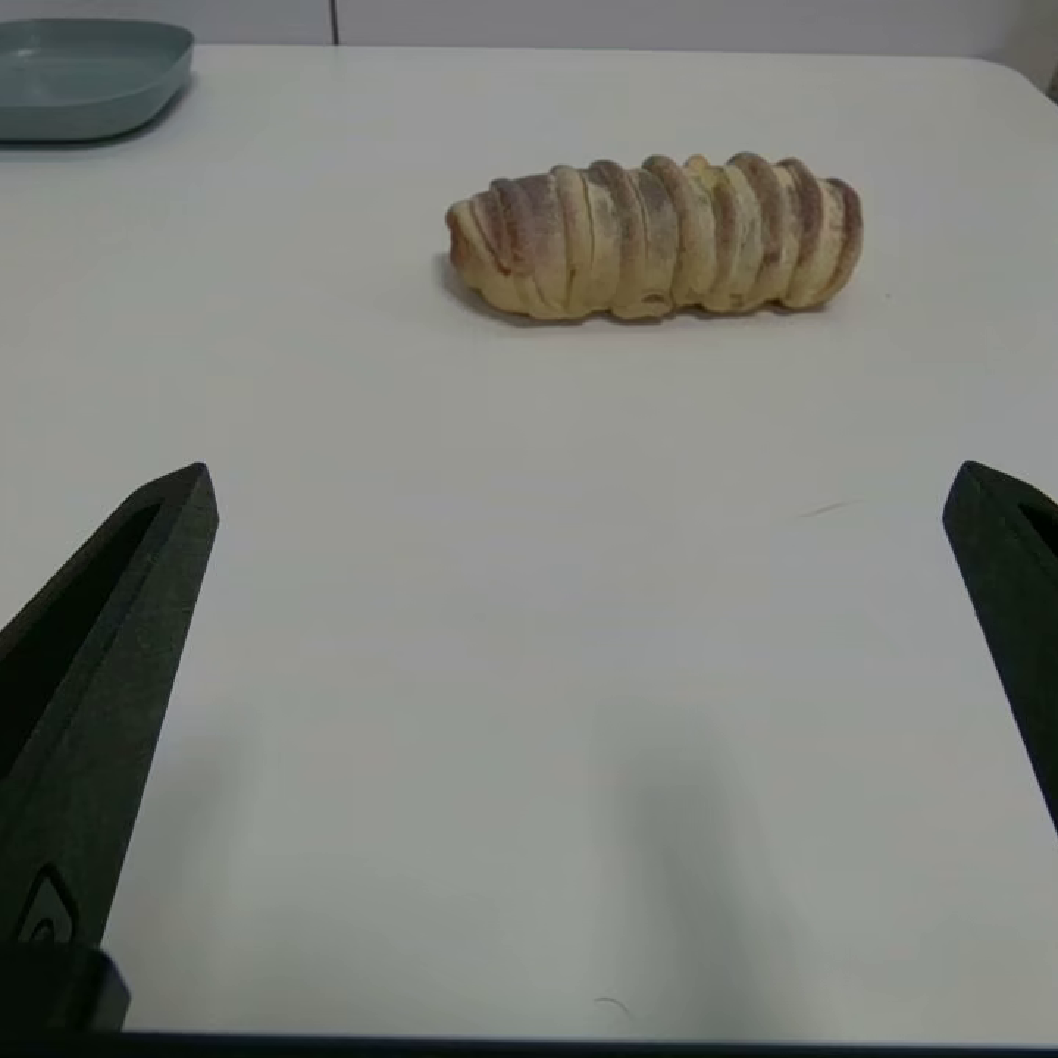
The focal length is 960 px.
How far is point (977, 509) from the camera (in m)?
0.11
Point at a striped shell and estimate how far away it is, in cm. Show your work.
Pixel: (660, 237)
Edge pixels: (450, 249), (861, 223)
Size in pixels = √((861 − 450)² + (249 − 223)²) = 412 px
Physical size ≈ 14.5 cm
Depth = focal length × physical size / size in pixels = 960 × 14.5 / 412 = 33.8 cm
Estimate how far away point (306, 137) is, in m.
0.47
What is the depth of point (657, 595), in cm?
25.0
